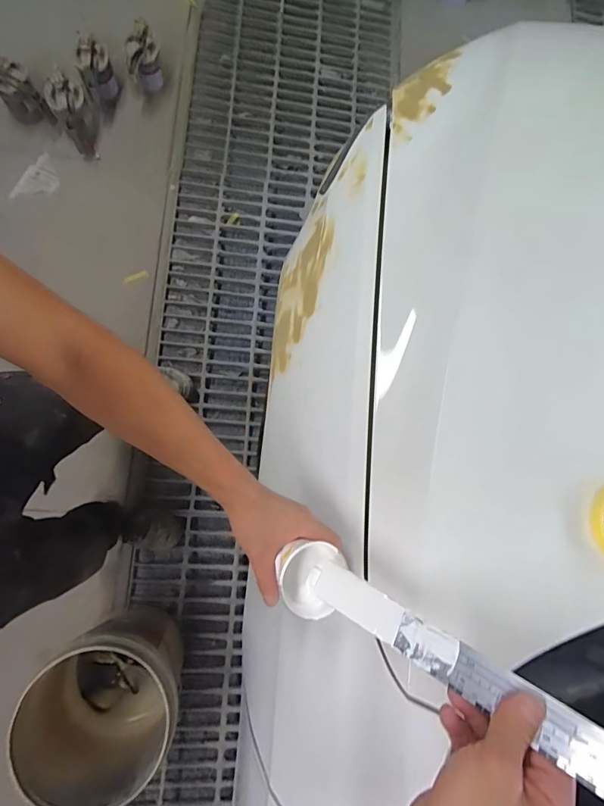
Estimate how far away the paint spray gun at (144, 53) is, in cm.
142.1
